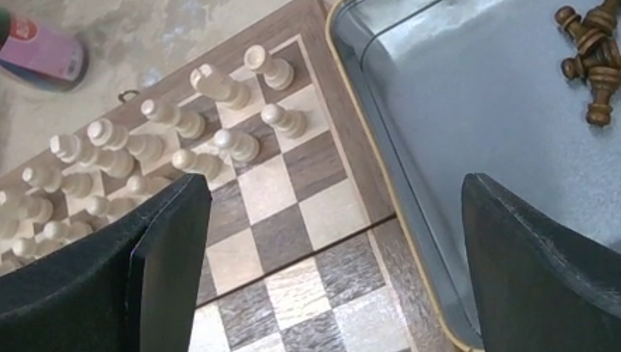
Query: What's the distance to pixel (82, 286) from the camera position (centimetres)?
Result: 8.2
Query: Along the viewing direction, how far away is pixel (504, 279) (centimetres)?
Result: 11.2
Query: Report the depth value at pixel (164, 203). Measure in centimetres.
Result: 12.1
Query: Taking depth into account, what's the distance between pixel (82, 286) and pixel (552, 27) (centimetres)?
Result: 28.5
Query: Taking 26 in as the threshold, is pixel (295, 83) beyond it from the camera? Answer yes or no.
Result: no
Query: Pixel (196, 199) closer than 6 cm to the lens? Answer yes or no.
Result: no
